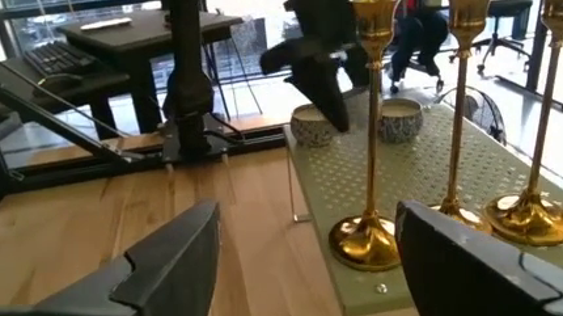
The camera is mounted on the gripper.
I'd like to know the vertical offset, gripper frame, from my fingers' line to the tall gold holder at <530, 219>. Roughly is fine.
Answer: down by 118 mm
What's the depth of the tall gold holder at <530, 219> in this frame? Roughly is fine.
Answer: 333 mm
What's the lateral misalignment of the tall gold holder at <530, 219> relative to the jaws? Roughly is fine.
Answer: right by 191 mm
